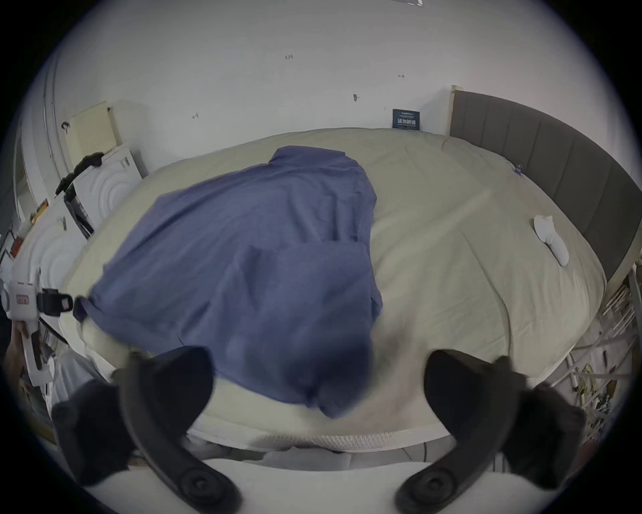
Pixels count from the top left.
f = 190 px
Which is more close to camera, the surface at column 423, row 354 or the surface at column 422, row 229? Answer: surface at column 423, row 354
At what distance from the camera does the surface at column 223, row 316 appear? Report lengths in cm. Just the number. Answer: 19.2
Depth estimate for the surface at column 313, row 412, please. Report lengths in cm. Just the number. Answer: 13.0
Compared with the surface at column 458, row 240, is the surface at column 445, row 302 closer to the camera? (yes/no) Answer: Yes
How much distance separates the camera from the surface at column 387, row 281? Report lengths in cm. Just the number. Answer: 22.5
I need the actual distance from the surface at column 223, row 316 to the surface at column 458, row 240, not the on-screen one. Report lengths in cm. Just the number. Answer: 36.2
